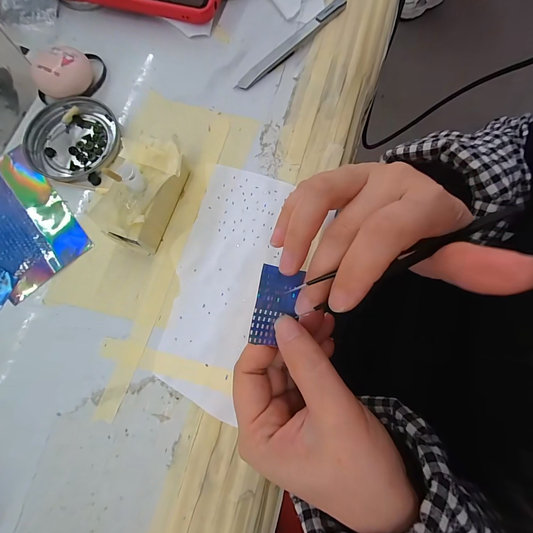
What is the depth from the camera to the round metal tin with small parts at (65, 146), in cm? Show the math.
Edges: (22, 141), (121, 141)
Real size across the view ≈ 8.7 cm
Apparent size = 121 - 22 = 99 px
Focal length ≈ 280 px
Depth = focal length · real size / apparent size = 280 · 8.7 / 99 = 24.6 cm
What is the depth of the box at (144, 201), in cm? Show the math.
Edges: (174, 136), (127, 244)
Real size across the view ≈ 8.9 cm
Apparent size = √((174 - 127)² + (244 - 136)²) = 118 px
Depth = focal length · real size / apparent size = 280 · 8.9 / 118 = 21.1 cm
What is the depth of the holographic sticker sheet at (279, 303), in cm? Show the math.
Edges: (278, 267), (262, 345)
Real size across the view ≈ 4.5 cm
Apparent size = √((278 - 262)² + (345 - 267)²) = 80 px
Depth = focal length · real size / apparent size = 280 · 4.5 / 80 = 15.8 cm
